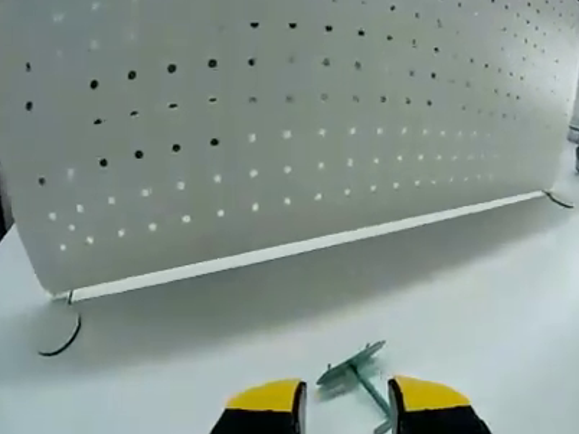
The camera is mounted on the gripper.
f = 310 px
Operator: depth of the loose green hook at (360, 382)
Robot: around 14.4 cm
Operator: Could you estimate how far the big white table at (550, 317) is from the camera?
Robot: around 16.4 cm
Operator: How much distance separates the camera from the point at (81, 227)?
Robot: around 18.2 cm
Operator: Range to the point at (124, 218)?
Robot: around 19.3 cm
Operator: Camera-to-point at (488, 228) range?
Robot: around 28.9 cm
